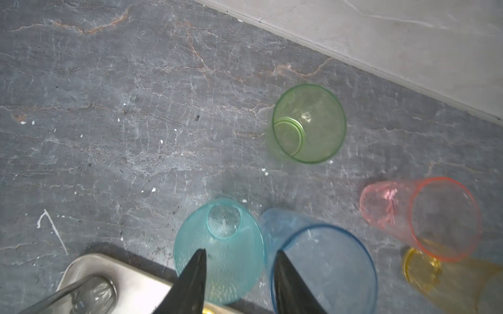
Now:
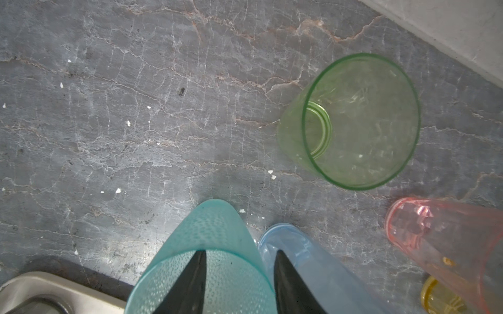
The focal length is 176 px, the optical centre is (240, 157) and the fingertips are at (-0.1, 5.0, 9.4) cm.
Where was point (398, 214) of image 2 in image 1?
[365, 196]
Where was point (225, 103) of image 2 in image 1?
[227, 123]
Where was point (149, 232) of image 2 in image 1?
[175, 220]
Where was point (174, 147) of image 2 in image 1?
[193, 156]
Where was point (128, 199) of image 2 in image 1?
[160, 196]
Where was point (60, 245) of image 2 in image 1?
[111, 233]
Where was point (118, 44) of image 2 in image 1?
[156, 91]
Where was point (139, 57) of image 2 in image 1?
[169, 98]
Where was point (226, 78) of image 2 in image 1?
[227, 106]
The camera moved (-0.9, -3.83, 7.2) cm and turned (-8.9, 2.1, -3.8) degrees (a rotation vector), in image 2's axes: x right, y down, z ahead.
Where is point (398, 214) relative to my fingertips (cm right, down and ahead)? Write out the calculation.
Same point in image 1: (365, 196)
Lens distortion: small
With the camera's turn undone = (365, 196) rotated by (8.9, -2.1, 3.8) degrees = (351, 175)
Disparity in x = 351 - 398 = -47 px
Pixels from centre = 351 - 240 = 111 px
Depth = (focal length * move right - pixels from centre * move ahead) / disparity = (176 * (-0.9) - 111 * 7.2) / (-47) = (-158.4 - 799.2) / (-47) = -957.6 / (-47) = 20.4 cm
Right of the camera ~ 18.4 cm
Down from the camera ~ 6.3 cm
Offset = (right, down, depth) - fingertips = (18.4, 6.3, 20.4) - (-0.1, 5.0, 9.4) = (18.5, 1.3, 11.0) cm
Is that point where the fingertips would close? no
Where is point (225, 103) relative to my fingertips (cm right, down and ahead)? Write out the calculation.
Same point in image 1: (227, 123)
Lens distortion: small
With the camera's turn undone = (227, 123) rotated by (8.9, -2.1, 3.8) degrees = (223, 92)
Disparity in y = 92 - 103 = -11 px
Pixels from centre = 92 - 157 = -65 px
Depth = (focal length * move down - pixels from centre * move ahead) / disparity = (176 * (-3.83) - (-65) * 7.2) / (-11) = (-674.08 - (-468)) / (-11) = -206.08 / (-11) = 18.7 cm
Right of the camera ~ -1.6 cm
Down from the camera ~ -5.3 cm
Offset = (right, down, depth) - fingertips = (-1.6, -5.3, 18.7) - (-0.1, 5.0, 9.4) = (-1.5, -10.3, 9.3) cm
Is that point where the fingertips would close? no
